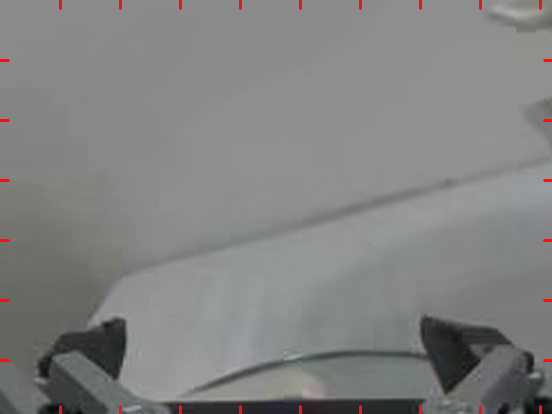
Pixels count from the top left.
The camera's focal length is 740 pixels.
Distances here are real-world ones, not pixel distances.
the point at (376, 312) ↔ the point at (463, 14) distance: 0.322m.
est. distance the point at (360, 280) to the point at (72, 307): 0.376m.
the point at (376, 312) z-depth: 0.532m.
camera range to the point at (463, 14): 0.695m.
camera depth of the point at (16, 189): 0.781m.
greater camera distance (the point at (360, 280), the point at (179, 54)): The point at (179, 54).
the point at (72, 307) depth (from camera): 0.818m.
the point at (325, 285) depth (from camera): 0.600m.
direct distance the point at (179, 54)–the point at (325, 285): 0.284m.
